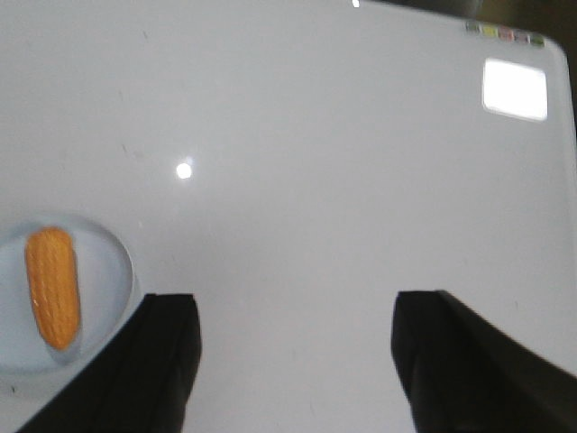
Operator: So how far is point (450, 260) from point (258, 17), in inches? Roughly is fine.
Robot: About 19 inches apart.
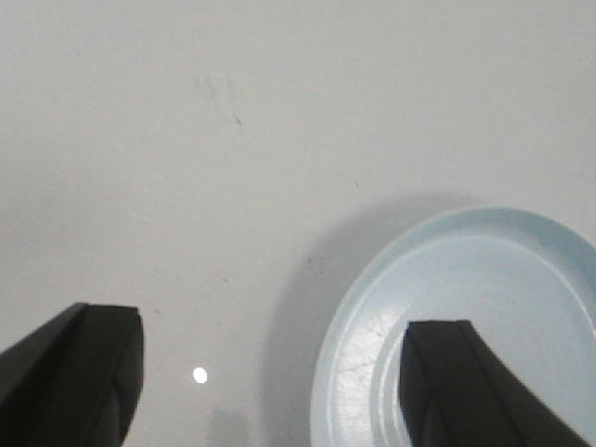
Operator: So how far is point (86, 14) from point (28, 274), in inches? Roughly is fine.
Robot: About 4 inches apart.
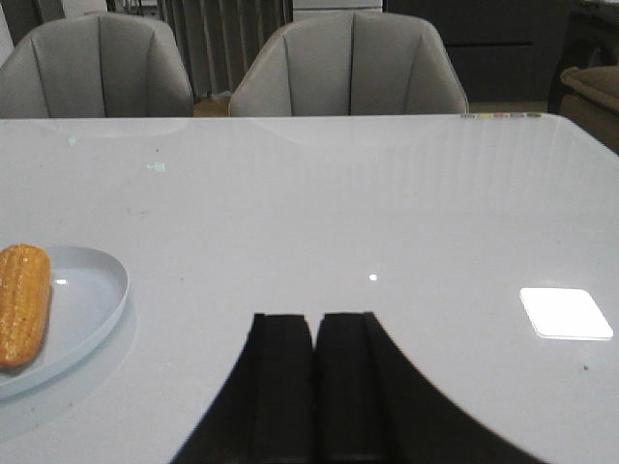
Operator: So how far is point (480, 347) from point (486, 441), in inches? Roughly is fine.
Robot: About 12 inches apart.
